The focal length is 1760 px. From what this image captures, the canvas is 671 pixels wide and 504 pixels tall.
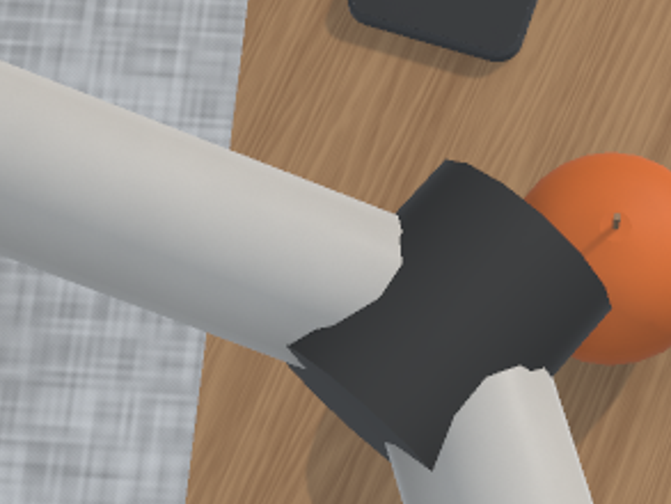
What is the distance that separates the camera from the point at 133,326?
27.00 inches

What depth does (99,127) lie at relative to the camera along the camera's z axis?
1.597 feet

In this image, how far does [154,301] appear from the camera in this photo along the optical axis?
49.2 cm

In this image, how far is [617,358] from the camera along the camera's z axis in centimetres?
62.2

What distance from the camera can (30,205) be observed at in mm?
480

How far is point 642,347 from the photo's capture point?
61.6 centimetres

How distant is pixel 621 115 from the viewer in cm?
69.4
